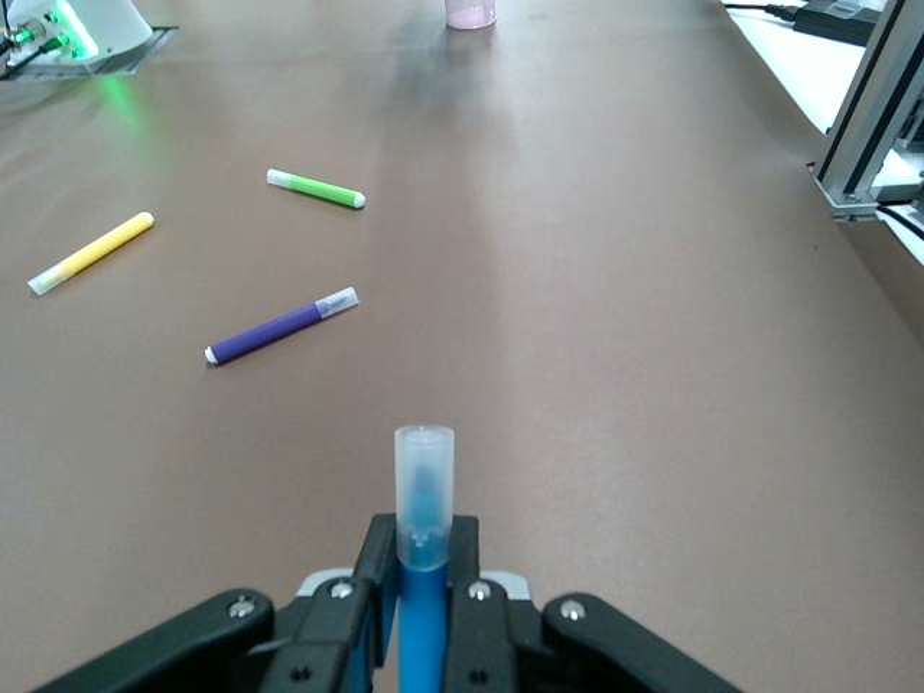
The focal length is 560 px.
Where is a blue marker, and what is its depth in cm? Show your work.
Location: (233, 347)
Edge pixels: (207, 358), (356, 295)
Apparent span = sqrt((356 - 207)^2 + (358 - 295)^2) = 162 px
Actual span: about 13.1 cm
Distance from the camera = focal length * actual span / apparent span = 560 * 13.1 / 162 = 45.3 cm
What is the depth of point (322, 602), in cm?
11.4
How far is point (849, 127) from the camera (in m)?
0.49
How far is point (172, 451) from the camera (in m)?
0.41
